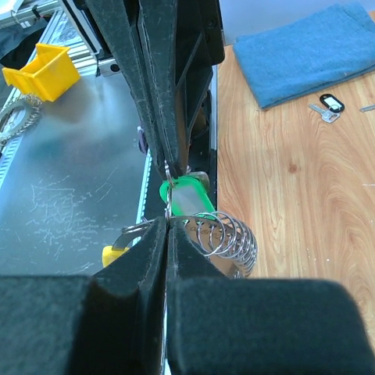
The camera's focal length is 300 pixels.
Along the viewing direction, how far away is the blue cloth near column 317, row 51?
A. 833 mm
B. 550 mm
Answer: B
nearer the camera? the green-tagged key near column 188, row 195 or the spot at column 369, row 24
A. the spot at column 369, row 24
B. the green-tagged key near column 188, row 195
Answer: B
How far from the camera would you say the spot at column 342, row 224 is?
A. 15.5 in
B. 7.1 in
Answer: A
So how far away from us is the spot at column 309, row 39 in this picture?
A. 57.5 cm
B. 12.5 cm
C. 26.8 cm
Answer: A
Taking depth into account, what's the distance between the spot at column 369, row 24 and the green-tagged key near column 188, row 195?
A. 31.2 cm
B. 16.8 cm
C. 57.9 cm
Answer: C
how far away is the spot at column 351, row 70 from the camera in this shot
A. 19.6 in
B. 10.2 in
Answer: A
